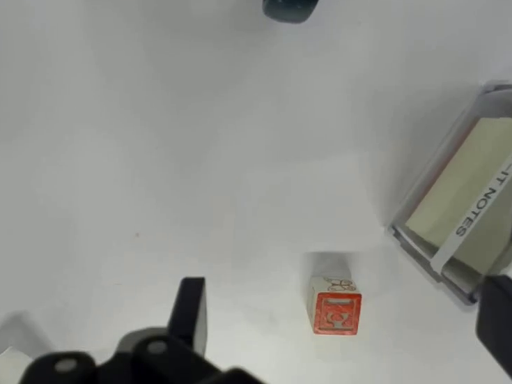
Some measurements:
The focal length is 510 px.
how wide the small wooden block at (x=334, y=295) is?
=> I'd say 3.4 cm.
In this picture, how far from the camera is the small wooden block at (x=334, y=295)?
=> Looks like 33.3 cm.
